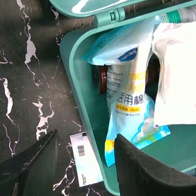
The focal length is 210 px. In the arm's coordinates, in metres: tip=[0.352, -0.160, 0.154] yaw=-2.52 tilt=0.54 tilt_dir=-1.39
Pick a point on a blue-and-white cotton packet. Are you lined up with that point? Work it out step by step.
Blue-and-white cotton packet: pixel (130, 102)
Going straight down, the gripper lands at: (61, 84)
Gap right in the image ~ 0.055 m
Gap up in the image ~ 0.004 m
Image right, in the arm's axes = (cos(yaw), sin(yaw)) = (cos(-2.52), sin(-2.52)) = (-0.813, -0.582)
Image up, in the arm's axes = (-sin(yaw), cos(yaw)) = (0.582, -0.813)
Move = gap right * image right + gap up * image up = 0.055 * (-0.813, -0.582) + 0.004 * (0.582, -0.813) = (-0.042, -0.035) m
Goal = tip + move = (0.352, -0.160) + (-0.042, -0.035) = (0.310, -0.195) m
Length of the move = sqrt((-0.042)**2 + (-0.035)**2) = 0.055 m
Lined up (within 0.02 m)? 0.055 >= 0.02, so no
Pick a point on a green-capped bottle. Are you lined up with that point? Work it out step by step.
Green-capped bottle: pixel (186, 14)
Going straight down, the gripper lands at: (61, 84)
Gap right in the image ~ 0.137 m
Gap up in the image ~ 0.085 m
Image right, in the arm's axes = (cos(yaw), sin(yaw)) = (cos(-2.52), sin(-2.52)) = (-0.813, -0.582)
Image up, in the arm's axes = (-sin(yaw), cos(yaw)) = (0.582, -0.813)
Move = gap right * image right + gap up * image up = 0.137 * (-0.813, -0.582) + 0.085 * (0.582, -0.813) = (-0.062, -0.149) m
Goal = tip + move = (0.352, -0.160) + (-0.062, -0.149) = (0.290, -0.309) m
Length of the move = sqrt((-0.062)**2 + (-0.149)**2) = 0.161 m
Lined up (within 0.02 m)? 0.161 >= 0.02, so no
